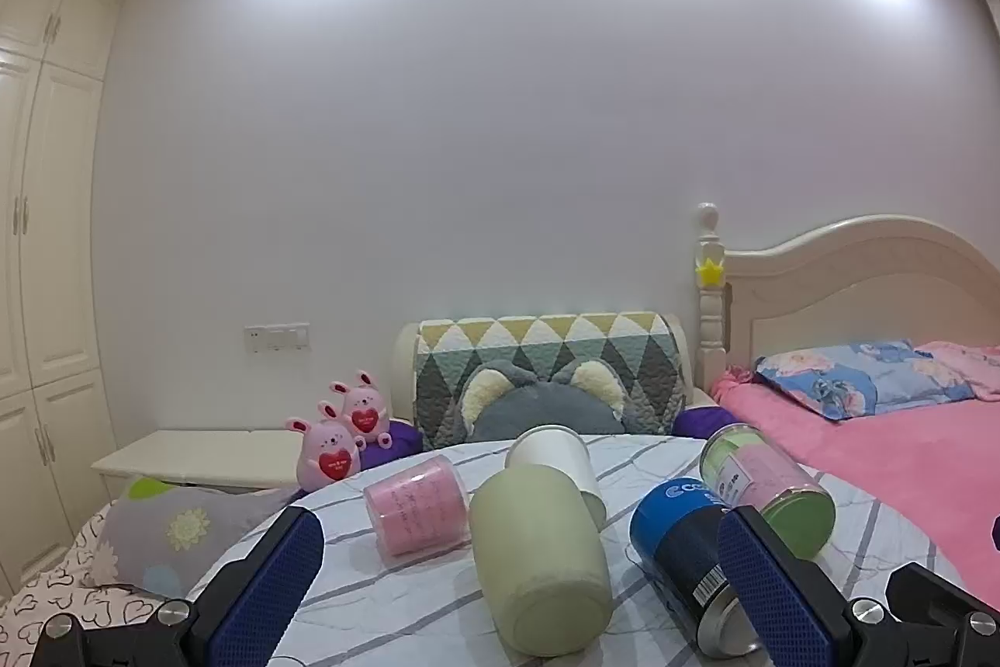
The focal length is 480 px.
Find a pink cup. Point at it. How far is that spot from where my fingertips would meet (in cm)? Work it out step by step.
Where the fingertips would meet: pixel (516, 494), depth ≈ 13.1 cm
Pink cup: pixel (417, 510), depth ≈ 32.2 cm
Forward = object depth - fingertip depth = 32.2 - 13.1 = 19.1 cm
Right of the fingertips ≈ -7.0 cm
Down from the fingertips ≈ 6.4 cm
Straight-line distance = √(forward² + right² + down²) = √(19.1² + (-7.0)² + 6.4²) = 21.3 cm
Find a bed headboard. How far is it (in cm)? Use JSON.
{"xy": [878, 275], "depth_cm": 121.4}
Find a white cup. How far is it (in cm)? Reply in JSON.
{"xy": [555, 447], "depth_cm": 36.4}
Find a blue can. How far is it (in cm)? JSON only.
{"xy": [676, 520], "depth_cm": 25.5}
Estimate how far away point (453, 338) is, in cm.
119.3
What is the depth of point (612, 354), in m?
1.143
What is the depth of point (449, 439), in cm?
107.6
